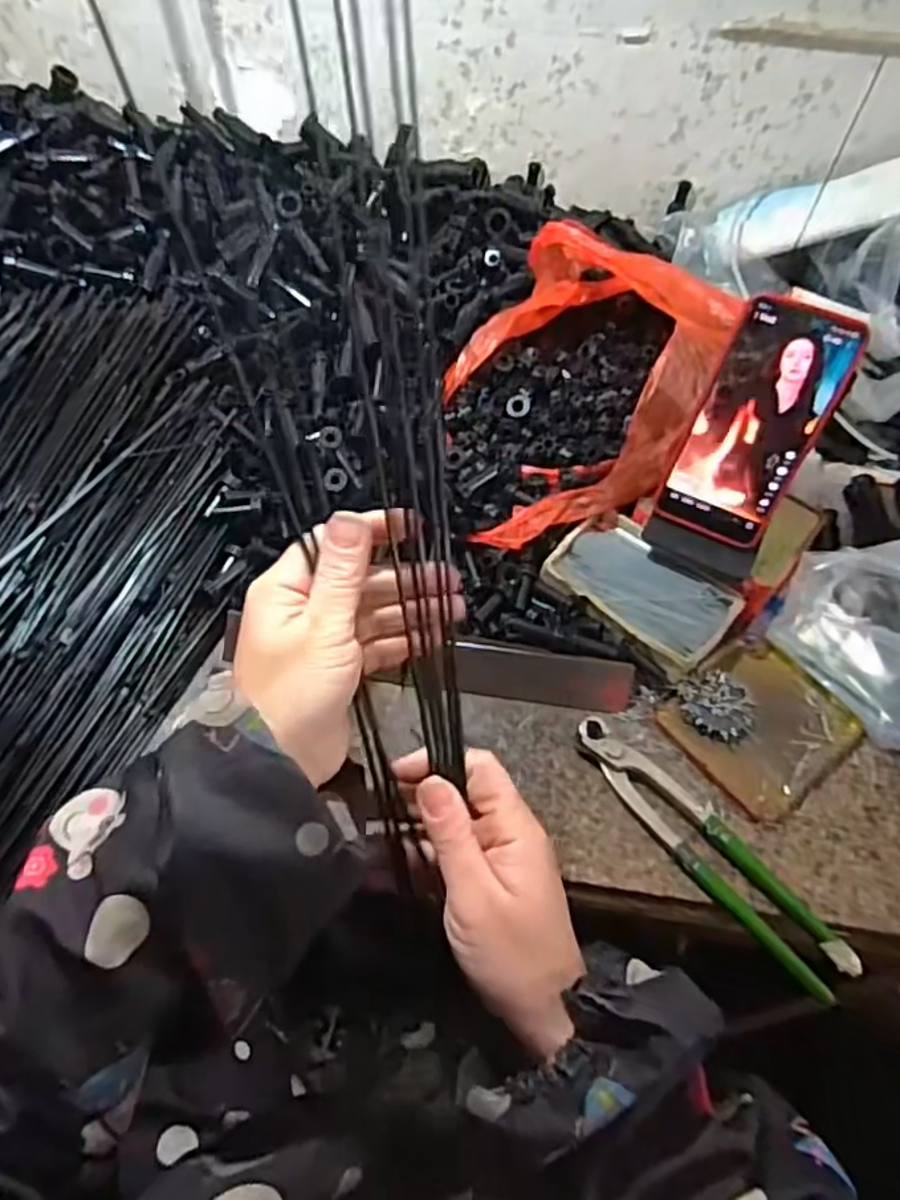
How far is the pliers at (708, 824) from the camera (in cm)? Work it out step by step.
Opposite edges: (587, 717), (849, 978)
Real size across the view ~ 23.1 cm
Size in pixels = sqrt((849 - 587)**2 + (978 - 717)**2) = 370 px
Focal length ~ 770 px
Depth = focal length * real size / size in pixels = 770 * 23.1 / 370 = 48.1 cm
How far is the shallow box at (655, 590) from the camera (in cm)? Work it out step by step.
Opposite edges: (569, 533), (717, 645)
Real size across the view ~ 13.9 cm
Size in pixels = sqrt((717 - 569)**2 + (645 - 533)**2) = 186 px
Depth = focal length * real size / size in pixels = 770 * 13.9 / 186 = 57.5 cm
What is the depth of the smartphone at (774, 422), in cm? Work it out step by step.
Opposite edges: (819, 301), (708, 539)
Real size across the view ~ 18.0 cm
Size in pixels = sqrt((819 - 708)**2 + (539 - 301)**2) = 263 px
Depth = focal length * real size / size in pixels = 770 * 18.0 / 263 = 52.7 cm
